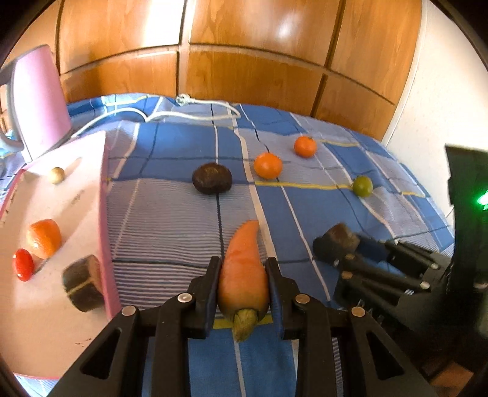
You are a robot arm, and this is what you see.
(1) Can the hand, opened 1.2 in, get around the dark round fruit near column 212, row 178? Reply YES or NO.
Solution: NO
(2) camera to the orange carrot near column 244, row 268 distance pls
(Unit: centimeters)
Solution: ~10.5 cm
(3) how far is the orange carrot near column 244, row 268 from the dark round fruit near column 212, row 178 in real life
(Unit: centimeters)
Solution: ~11.4 cm
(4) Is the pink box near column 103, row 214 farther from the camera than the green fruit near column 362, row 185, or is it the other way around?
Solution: the green fruit
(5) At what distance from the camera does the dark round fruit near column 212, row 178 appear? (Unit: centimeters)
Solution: ~19.0 cm
